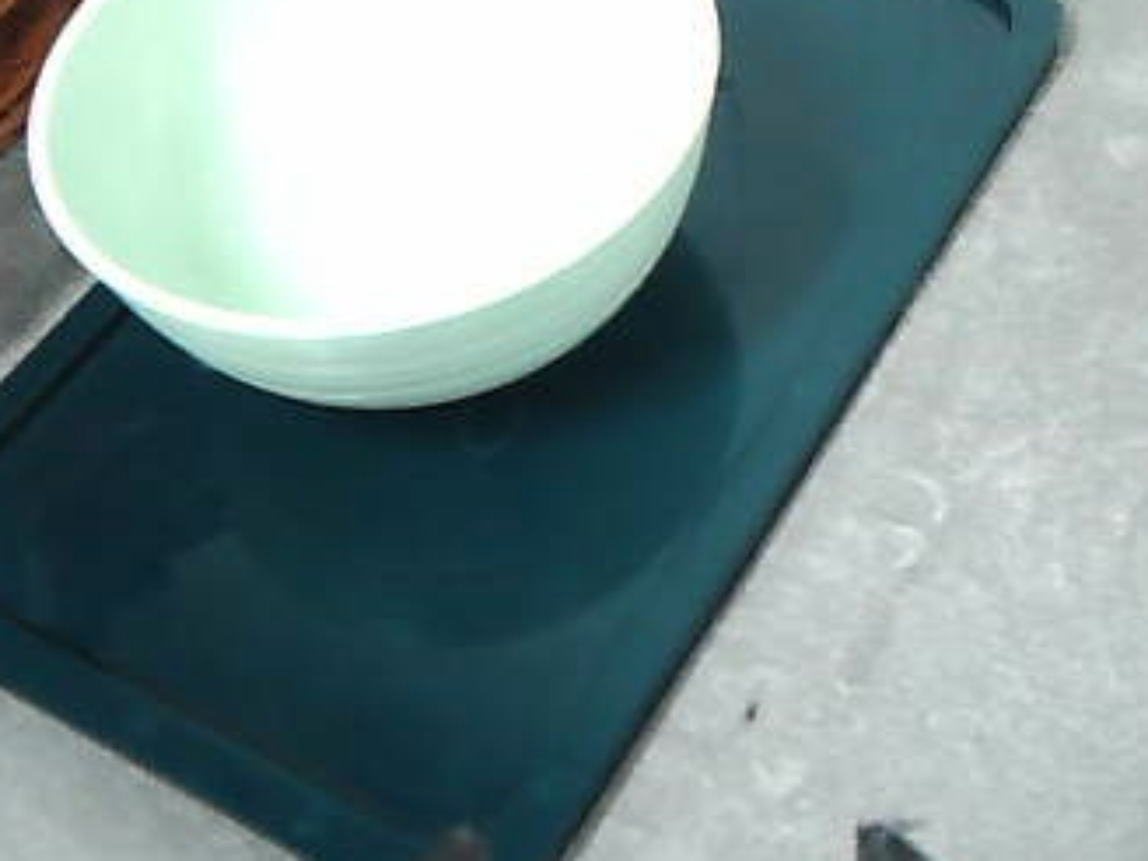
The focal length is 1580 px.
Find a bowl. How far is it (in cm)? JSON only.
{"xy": [365, 131], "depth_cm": 35.8}
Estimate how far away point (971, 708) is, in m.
0.290
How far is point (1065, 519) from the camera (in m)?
0.309
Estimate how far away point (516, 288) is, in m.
0.271
